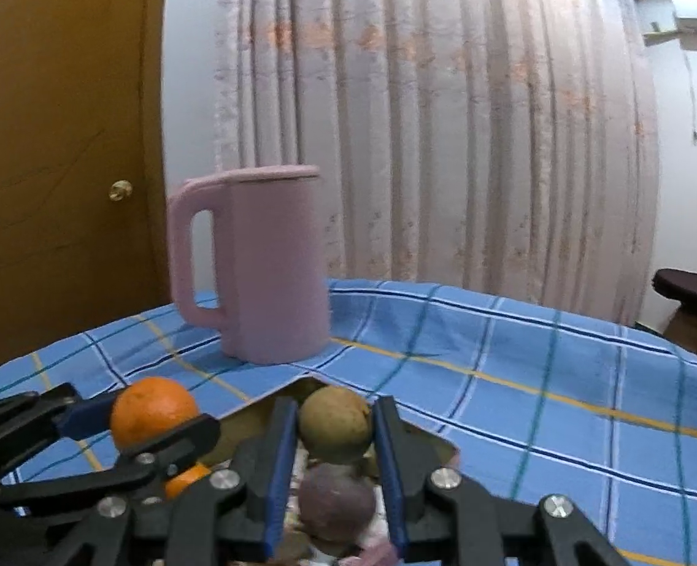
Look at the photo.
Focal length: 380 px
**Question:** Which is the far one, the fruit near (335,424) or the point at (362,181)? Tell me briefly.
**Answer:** The point at (362,181) lies farther out.

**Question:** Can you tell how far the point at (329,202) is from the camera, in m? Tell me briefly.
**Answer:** I'd say 1.046 m.

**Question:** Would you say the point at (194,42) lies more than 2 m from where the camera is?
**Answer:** no

